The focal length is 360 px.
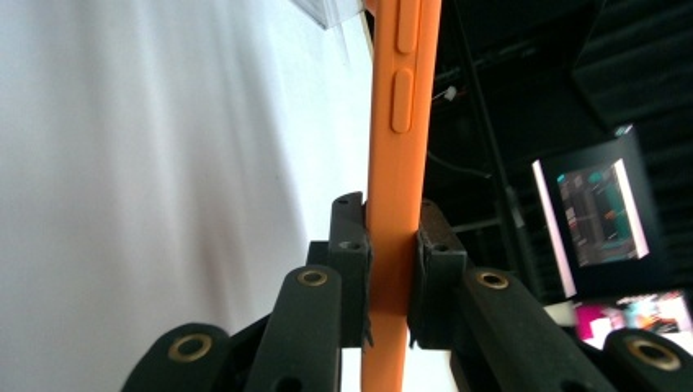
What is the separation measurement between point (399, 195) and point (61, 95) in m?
0.125

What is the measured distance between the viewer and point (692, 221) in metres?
1.130

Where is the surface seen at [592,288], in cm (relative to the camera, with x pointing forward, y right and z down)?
(114.0, 79.7, 29.9)

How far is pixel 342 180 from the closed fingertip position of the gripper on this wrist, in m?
0.201

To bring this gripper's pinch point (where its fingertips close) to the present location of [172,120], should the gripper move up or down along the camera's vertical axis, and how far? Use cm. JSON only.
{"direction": "up", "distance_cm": 4.2}

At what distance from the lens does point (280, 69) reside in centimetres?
26.4

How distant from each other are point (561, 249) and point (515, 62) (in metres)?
0.681

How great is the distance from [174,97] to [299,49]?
0.522ft

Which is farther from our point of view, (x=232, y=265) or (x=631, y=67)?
(x=631, y=67)

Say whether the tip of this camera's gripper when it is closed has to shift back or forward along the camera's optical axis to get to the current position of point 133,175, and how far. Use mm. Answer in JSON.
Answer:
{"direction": "forward", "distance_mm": 27}

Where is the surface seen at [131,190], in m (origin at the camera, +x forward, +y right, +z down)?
(0.138, -0.083, -0.002)

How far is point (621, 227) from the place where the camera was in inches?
43.47

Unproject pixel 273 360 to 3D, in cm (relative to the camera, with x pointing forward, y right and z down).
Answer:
(4.8, -1.0, 2.3)

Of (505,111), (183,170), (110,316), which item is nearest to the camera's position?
(110,316)

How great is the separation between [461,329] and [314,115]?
0.811 feet

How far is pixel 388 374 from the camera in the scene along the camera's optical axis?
0.092 metres

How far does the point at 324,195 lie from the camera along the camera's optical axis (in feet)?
0.903

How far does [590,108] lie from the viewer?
45.98 inches

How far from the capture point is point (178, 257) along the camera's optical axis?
0.488 ft

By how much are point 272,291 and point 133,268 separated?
7.9cm

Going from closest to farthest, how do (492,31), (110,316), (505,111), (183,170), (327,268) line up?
(327,268) → (110,316) → (183,170) → (492,31) → (505,111)

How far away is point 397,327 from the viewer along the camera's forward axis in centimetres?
8.8

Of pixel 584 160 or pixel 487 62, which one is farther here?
pixel 487 62

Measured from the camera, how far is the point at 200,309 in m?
0.152

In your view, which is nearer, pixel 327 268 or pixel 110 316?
pixel 327 268

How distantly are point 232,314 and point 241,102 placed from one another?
0.121 metres

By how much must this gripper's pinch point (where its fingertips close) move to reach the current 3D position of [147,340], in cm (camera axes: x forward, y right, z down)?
(1.6, -8.1, 4.6)
